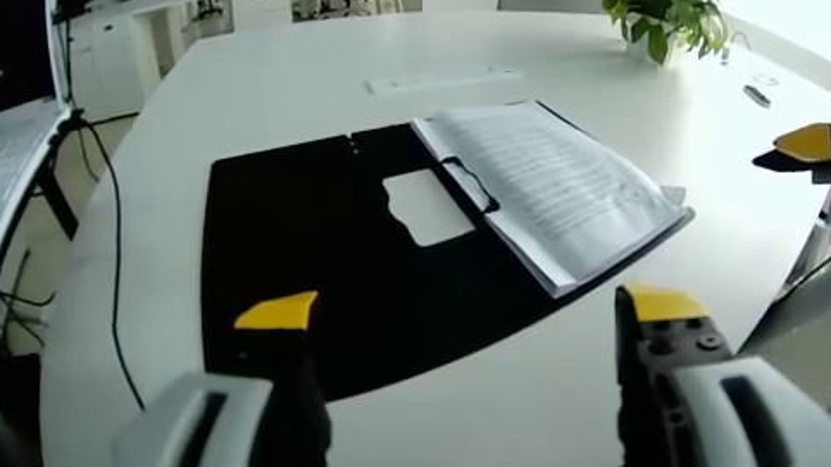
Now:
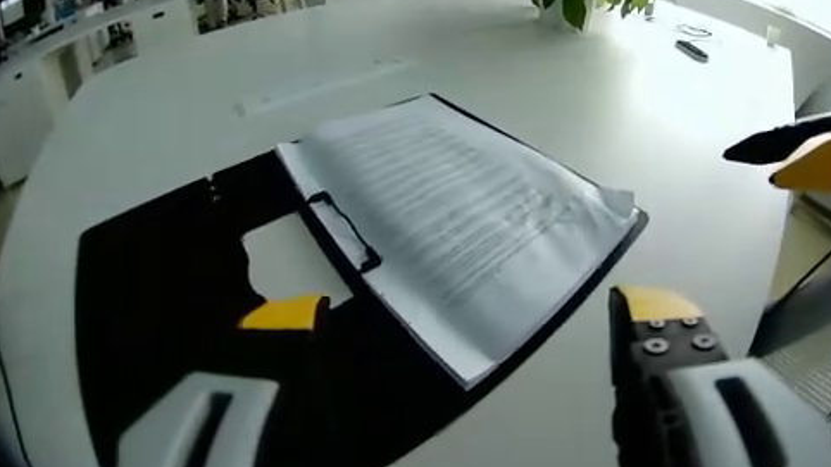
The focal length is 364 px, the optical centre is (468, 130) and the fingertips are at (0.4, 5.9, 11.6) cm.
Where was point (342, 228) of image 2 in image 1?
[469, 182]
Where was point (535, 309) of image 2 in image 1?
[608, 251]
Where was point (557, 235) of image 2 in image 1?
[627, 209]
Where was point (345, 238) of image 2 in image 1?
[472, 189]
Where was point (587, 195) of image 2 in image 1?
[650, 187]
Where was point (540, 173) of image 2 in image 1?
[618, 167]
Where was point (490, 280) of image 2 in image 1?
[579, 228]
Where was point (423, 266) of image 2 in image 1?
[532, 213]
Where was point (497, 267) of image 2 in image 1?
[584, 221]
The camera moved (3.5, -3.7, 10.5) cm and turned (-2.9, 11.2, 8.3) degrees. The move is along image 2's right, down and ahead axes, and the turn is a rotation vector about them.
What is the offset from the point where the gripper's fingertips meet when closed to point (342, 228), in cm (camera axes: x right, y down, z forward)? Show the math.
In image 1: (469, 182)
Lens distortion: too large to triangulate
Depth by eye: about 26.5 cm
Right of the camera: about -9.8 cm
Down from the camera: about 7.6 cm
Offset = (right, down, depth) - fingertips = (-9.8, 7.6, 26.5) - (0.4, 5.9, 11.6) = (-10.2, 1.7, 14.9) cm
If I closed now, would that point be between the fingertips? no
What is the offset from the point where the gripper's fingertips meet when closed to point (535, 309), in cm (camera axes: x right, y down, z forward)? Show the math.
In image 1: (608, 251)
Lens distortion: significant, but it mostly cancels in the depth
With the camera's turn undone = (608, 251) rotated by (2.9, -11.2, -8.3) degrees = (543, 210)
Disparity in y = 210 - 309 = -99 px
Pixels from centre = 210 - 130 = 80 px
Depth = (focal length * move down - pixels from centre * move ahead) / disparity = (364 * (-3.7) - 80 * 10.5) / (-99) = (-1346.8 - 840) / (-99) = -2186.8 / (-99) = 22.1 cm
Right of the camera: about 4.5 cm
Down from the camera: about 12.1 cm
Offset = (right, down, depth) - fingertips = (4.5, 12.1, 22.1) - (0.4, 5.9, 11.6) = (4.1, 6.2, 10.5) cm
If I closed now, would that point be between the fingertips? no
